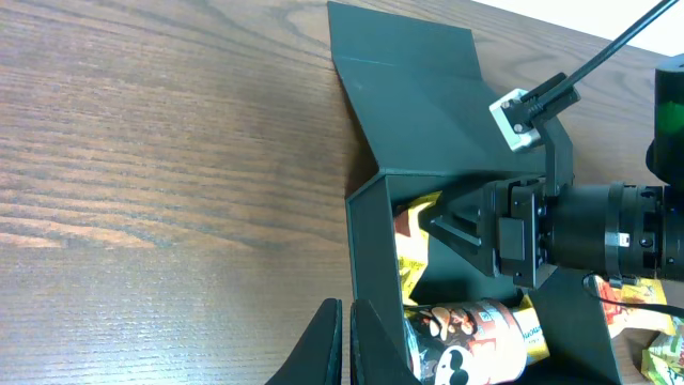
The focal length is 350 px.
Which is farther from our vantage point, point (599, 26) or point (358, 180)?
point (599, 26)

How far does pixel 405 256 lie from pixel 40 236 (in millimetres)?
278

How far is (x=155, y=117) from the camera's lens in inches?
11.66

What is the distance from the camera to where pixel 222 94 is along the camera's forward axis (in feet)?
1.058

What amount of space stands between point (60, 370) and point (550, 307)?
406 millimetres

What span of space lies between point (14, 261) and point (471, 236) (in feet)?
1.064

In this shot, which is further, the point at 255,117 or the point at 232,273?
the point at 255,117

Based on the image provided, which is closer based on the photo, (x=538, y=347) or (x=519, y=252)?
(x=519, y=252)

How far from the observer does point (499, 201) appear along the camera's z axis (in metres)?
0.227

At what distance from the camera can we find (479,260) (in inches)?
9.68

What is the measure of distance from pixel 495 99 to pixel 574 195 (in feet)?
0.720

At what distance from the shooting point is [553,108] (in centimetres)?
22.0

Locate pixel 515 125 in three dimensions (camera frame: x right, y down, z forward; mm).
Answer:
(114, -45, 233)

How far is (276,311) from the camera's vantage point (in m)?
0.284

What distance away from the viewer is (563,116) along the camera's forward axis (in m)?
0.478

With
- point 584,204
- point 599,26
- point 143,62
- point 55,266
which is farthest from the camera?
point 599,26

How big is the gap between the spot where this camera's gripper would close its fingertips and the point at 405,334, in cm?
15.8

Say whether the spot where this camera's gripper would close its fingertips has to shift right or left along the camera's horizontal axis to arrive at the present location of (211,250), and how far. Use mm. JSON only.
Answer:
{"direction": "left", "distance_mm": 108}

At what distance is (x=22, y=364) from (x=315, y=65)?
1.099 feet

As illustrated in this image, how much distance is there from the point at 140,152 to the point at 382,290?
225 mm

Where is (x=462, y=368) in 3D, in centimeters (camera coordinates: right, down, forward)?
(8.3, 12.5, 24.5)

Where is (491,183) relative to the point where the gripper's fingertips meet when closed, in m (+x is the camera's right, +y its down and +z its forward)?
(0.100, -0.040, 0.141)

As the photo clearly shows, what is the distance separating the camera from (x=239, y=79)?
33.3 centimetres

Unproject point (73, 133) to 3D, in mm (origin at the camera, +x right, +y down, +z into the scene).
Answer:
(-216, -47, 272)

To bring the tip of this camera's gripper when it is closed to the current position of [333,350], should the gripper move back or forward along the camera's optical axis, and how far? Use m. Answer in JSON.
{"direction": "back", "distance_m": 0.026}

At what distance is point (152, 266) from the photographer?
26.4cm

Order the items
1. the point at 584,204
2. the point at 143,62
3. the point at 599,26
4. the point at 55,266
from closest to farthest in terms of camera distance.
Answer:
the point at 584,204
the point at 55,266
the point at 143,62
the point at 599,26
